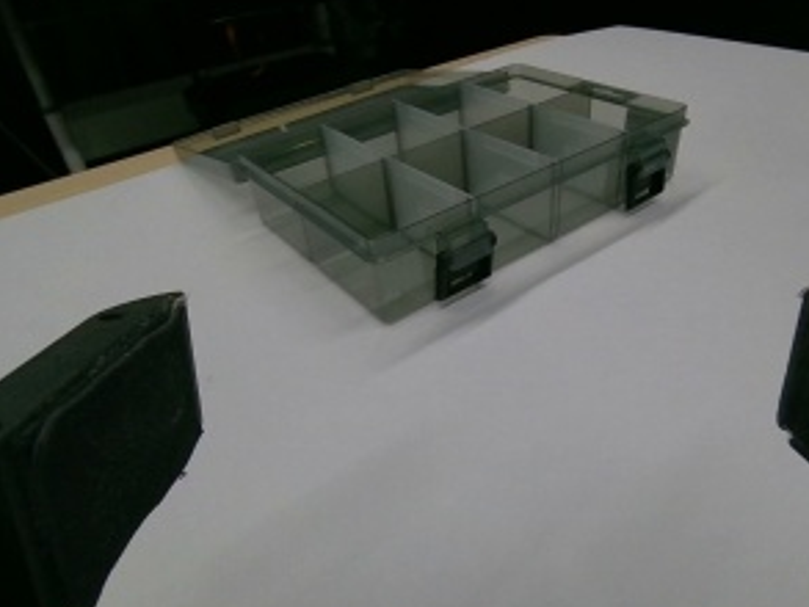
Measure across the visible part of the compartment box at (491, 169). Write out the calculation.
True size ~ 21.3 cm
Opposite edges: (277, 232), (683, 113)
Size in the image = sqrt((683 - 277)**2 + (232 - 113)**2) = 423 px
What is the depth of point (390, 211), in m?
0.298
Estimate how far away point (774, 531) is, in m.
0.162
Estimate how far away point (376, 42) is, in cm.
149.9
